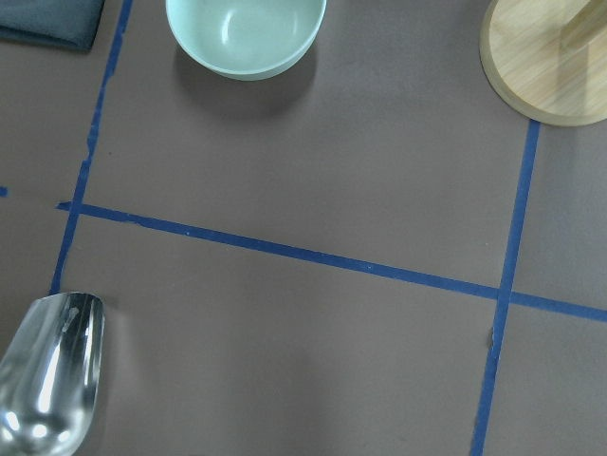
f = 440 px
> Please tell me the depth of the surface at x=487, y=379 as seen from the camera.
around 37.8 cm
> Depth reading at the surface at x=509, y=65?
around 38.8 cm
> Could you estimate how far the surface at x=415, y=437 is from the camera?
around 37.9 cm
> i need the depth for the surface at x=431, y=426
around 37.9 cm
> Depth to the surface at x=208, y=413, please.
around 39.3 cm
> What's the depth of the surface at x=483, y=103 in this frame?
around 39.9 cm
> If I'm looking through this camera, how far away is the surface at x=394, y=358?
around 38.6 cm
